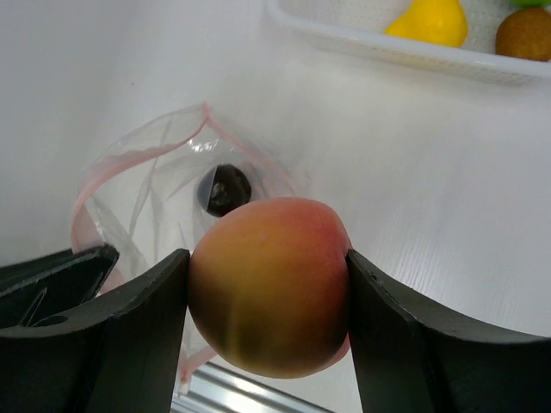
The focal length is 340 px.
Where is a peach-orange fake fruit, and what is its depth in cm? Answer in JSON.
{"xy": [269, 288], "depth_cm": 11.7}
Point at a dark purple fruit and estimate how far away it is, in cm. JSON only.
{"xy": [228, 188], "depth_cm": 41.1}
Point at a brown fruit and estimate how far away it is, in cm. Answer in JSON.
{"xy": [525, 33], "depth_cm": 36.0}
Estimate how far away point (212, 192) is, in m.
0.411
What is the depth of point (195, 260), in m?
0.131
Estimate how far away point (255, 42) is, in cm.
46.7
